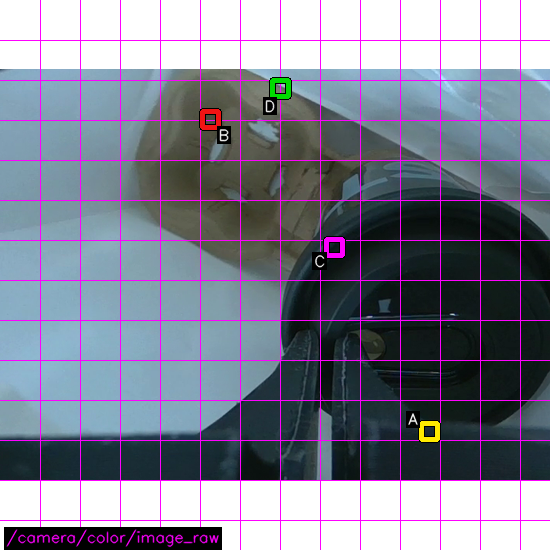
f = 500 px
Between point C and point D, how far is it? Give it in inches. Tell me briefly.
Best guess: 7.3 in.
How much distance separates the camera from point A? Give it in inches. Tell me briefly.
Maybe 1.3 in.
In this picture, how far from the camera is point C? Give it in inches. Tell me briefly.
Somewhere near 5.5 in.
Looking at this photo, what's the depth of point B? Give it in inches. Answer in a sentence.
It's roughly 12.4 in from the lens.
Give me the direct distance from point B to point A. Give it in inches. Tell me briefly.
12.1 in or so.
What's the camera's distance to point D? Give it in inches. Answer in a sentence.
The depth is 11.6 in.
